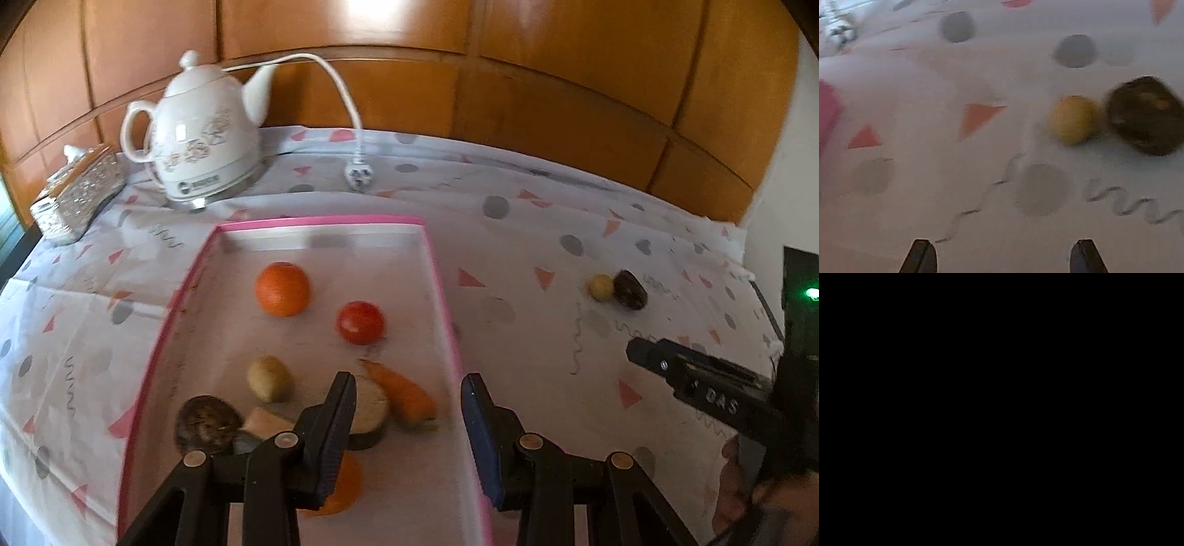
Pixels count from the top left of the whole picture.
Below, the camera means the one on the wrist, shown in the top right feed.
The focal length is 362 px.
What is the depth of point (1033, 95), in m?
0.225
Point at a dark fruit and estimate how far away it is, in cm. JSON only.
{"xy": [1149, 115], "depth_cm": 16.3}
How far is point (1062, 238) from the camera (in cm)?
15.9
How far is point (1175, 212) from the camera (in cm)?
15.1
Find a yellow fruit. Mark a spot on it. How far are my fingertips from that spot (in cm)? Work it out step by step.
Where the fingertips would meet: at (1005, 251), depth ≈ 12.9 cm
Yellow fruit: at (1074, 119), depth ≈ 18.3 cm
Ahead = object depth - fingertip depth = 18.3 - 12.9 = 5.4 cm
Right of the fingertips ≈ 3.5 cm
Down from the fingertips ≈ -5.3 cm
Straight-line distance = sqrt(ahead^2 + right^2 + down^2) = sqrt(5.4^2 + 3.5^2 + (-5.3)^2) = 8.3 cm
